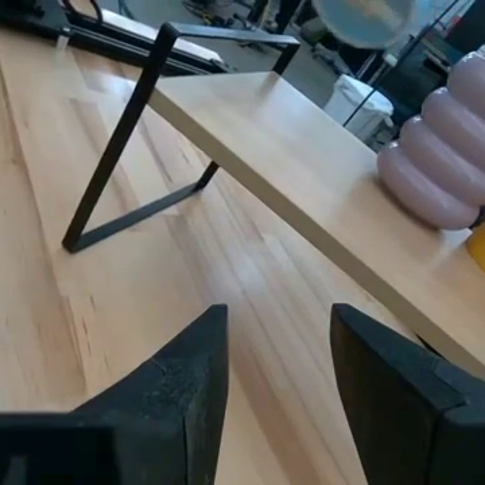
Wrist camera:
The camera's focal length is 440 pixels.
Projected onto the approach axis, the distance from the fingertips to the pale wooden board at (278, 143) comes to 19.8 cm.
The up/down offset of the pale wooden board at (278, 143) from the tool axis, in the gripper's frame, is 1.7 cm up.
